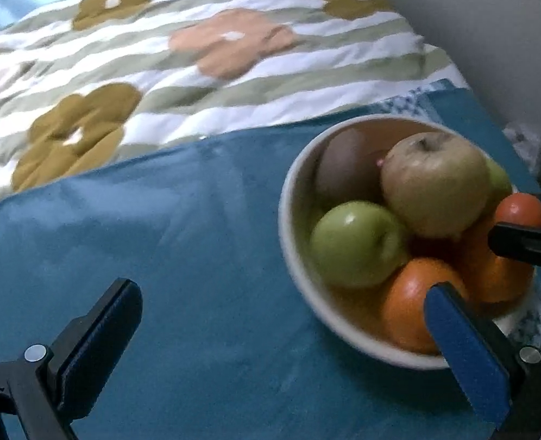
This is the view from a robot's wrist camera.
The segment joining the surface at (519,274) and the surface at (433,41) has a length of 97.6cm.
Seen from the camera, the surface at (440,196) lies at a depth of 17.2cm.
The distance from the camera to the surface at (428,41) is 87.1cm.
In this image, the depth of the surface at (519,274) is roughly 16.8cm.
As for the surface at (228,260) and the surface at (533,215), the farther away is the surface at (228,260).
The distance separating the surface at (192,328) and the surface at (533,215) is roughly 21.3cm.
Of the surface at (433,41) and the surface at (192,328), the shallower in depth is the surface at (192,328).
